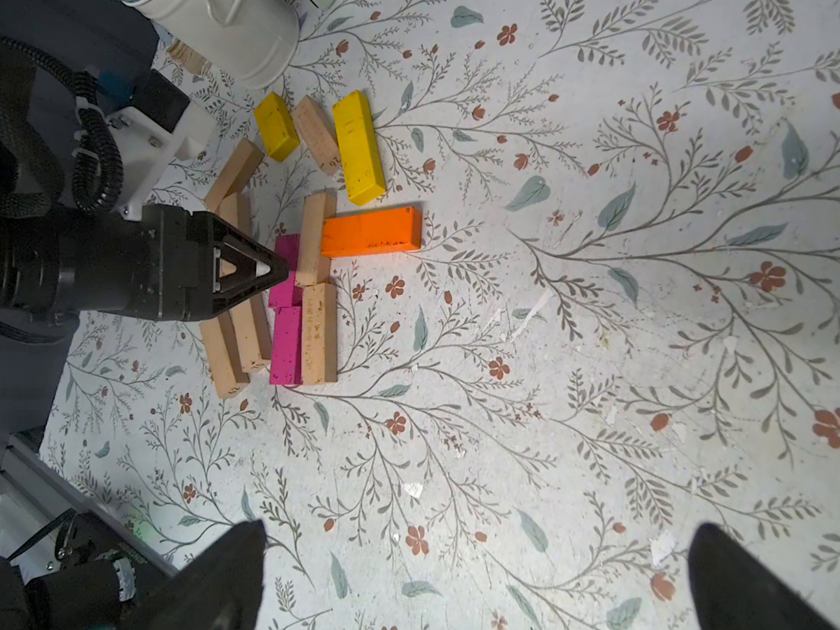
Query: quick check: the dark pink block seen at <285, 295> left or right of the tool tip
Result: From what I can see, left.
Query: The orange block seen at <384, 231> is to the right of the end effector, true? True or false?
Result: false
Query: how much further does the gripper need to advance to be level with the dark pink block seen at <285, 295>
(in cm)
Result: 26.9cm more.
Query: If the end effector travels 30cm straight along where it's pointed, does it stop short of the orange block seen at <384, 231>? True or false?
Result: false
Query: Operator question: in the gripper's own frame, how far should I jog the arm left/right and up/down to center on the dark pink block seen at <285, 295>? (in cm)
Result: It's 16.7cm to the left and 7.4cm down.
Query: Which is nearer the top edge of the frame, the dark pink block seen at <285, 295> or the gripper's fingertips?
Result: The dark pink block seen at <285, 295> is closer to the top edge than the gripper's fingertips.
